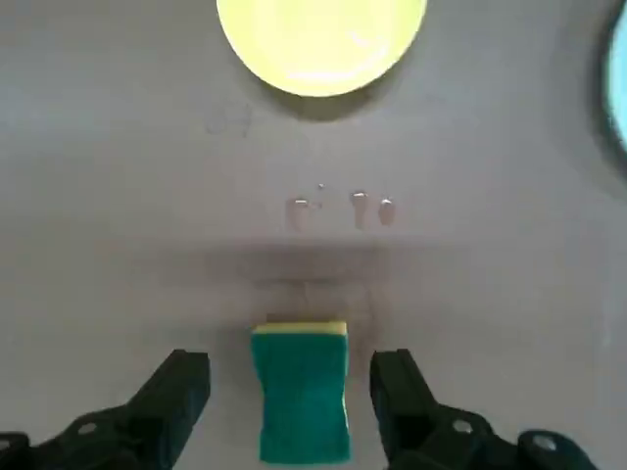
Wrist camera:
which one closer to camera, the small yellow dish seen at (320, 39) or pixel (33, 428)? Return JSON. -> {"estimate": "small yellow dish seen at (320, 39)"}
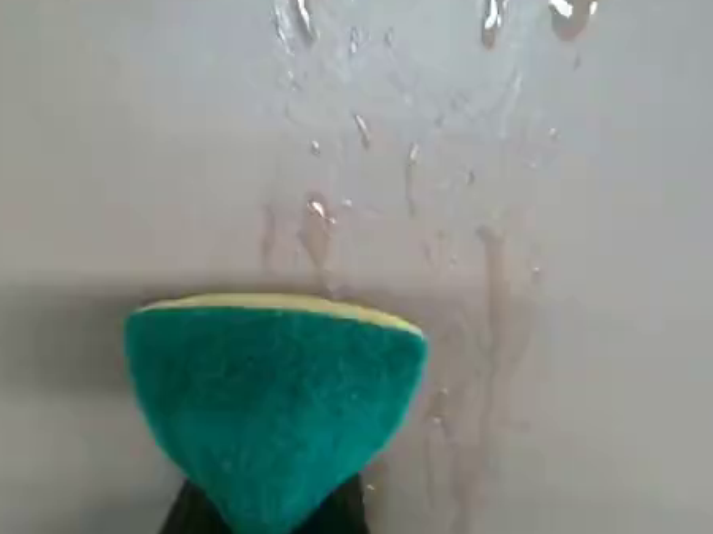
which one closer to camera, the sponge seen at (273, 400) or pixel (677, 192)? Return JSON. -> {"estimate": "sponge seen at (273, 400)"}
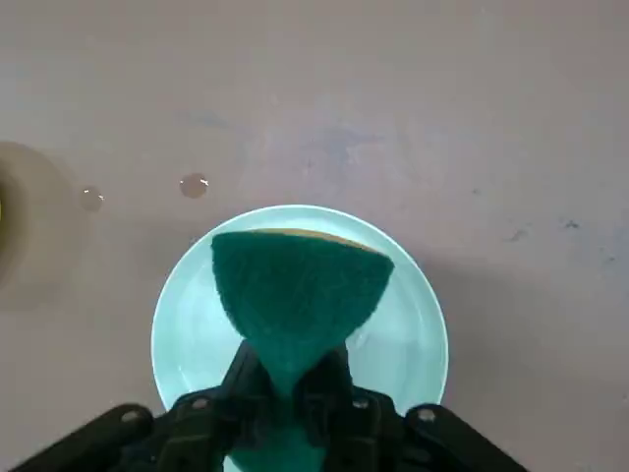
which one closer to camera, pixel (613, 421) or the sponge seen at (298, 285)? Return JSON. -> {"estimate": "sponge seen at (298, 285)"}
